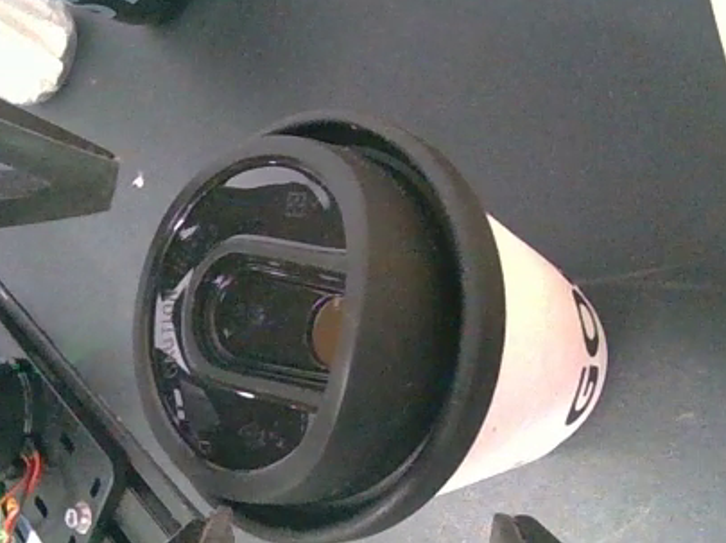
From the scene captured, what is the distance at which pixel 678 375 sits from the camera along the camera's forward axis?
0.655 ft

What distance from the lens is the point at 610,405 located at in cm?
20.9

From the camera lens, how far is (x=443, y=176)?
0.409 feet

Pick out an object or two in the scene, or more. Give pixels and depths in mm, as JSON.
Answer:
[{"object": "lid", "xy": [296, 325], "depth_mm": 132}]

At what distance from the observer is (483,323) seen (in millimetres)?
117

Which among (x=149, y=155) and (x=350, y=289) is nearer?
(x=350, y=289)

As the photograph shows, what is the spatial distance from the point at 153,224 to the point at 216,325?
9.29 inches

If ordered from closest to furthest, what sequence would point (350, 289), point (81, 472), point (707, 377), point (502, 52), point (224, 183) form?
point (350, 289) → point (224, 183) → point (707, 377) → point (502, 52) → point (81, 472)

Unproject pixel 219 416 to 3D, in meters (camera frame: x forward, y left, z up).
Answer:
(0.136, 0.028, -0.029)

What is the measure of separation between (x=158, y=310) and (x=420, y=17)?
0.180 m

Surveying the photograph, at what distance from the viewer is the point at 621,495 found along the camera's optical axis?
203mm

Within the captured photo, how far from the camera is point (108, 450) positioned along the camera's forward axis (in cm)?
34.1

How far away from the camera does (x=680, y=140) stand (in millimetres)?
211

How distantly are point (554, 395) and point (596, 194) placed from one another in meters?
0.084

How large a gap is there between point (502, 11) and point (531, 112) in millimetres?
42

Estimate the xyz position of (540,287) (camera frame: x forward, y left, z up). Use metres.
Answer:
(0.155, -0.039, -0.004)

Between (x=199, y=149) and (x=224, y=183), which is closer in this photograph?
(x=224, y=183)

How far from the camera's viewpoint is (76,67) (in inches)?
17.23
